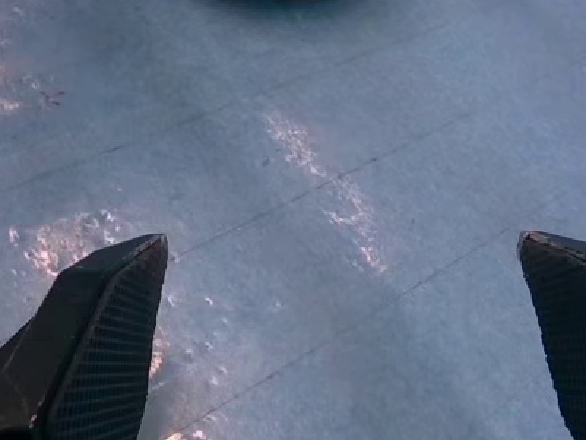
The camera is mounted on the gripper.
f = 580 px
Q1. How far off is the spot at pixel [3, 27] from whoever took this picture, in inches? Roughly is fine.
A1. Around 7 inches.

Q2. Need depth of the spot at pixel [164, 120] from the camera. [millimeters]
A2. Around 168 millimeters.

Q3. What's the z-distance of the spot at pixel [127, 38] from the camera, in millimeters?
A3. Around 179 millimeters.

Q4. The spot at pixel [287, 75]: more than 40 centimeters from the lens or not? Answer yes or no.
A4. No.

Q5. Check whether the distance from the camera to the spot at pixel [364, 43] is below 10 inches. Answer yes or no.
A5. Yes.

